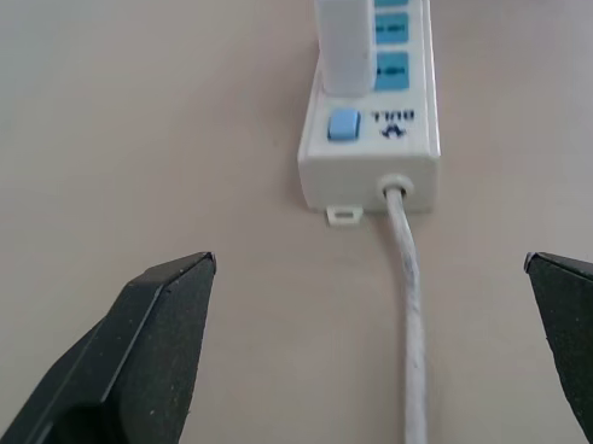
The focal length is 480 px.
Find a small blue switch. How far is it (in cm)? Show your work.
Location: (343, 121)
Endpoints: (329, 125), (359, 125)
Apparent span = 359 - 329 = 30 px
Physical span ≈ 1.3 cm
Depth = focal length × physical span / apparent span = 480 × 1.3 / 30 = 20.8 cm
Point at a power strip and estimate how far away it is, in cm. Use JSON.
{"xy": [370, 142], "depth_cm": 19.5}
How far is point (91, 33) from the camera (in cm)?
37.6
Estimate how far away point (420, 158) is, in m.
0.189
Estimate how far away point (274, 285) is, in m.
0.201
